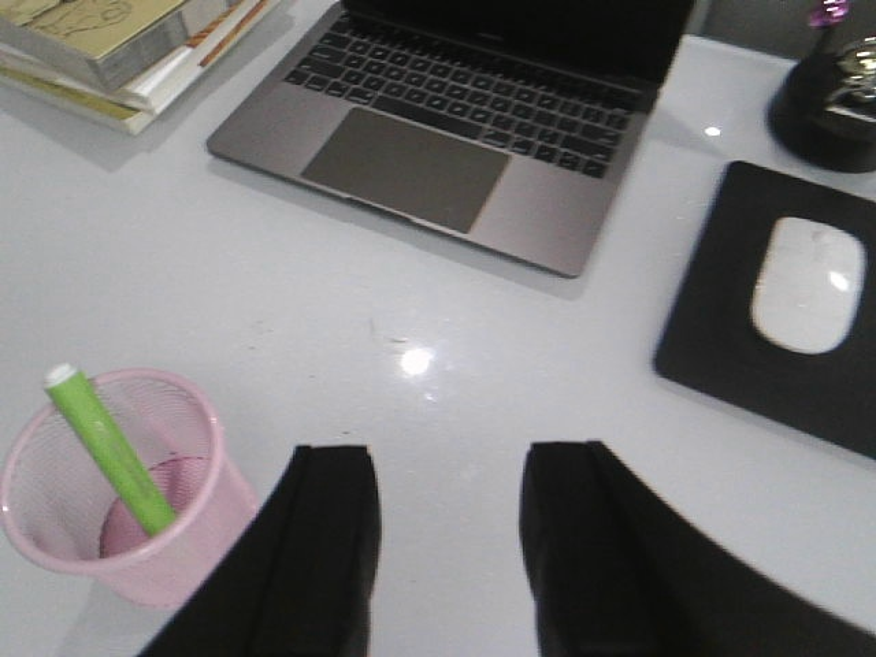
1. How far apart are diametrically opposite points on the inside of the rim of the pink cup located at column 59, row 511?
roughly 3.3 inches
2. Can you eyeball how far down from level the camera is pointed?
roughly 58°
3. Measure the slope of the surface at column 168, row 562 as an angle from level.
roughly 86°
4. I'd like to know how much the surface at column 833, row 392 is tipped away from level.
roughly 0°
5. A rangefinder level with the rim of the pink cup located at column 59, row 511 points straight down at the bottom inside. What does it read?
roughly 3.6 inches
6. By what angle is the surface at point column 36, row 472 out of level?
roughly 84°
